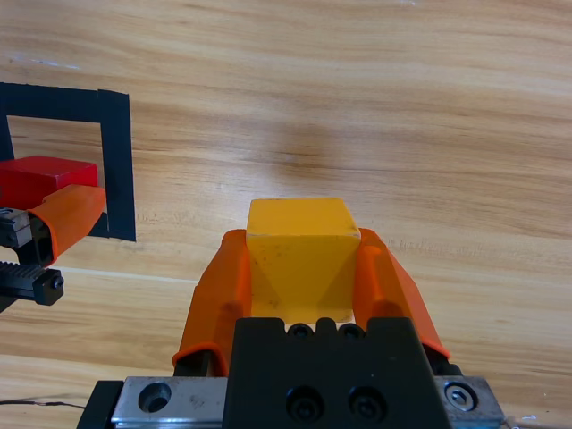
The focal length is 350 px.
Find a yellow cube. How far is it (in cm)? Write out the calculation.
Pixel: (302, 241)
Edge pixels: (251, 261), (355, 260)
Apparent span = √((355 - 251)² + (261 - 260)²) = 104 px
True span ≈ 3.9 cm
Depth = focal length · true span / apparent span = 350 · 3.9 / 104 = 13.1 cm
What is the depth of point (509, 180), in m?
0.232
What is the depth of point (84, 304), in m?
0.276
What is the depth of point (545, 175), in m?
0.230
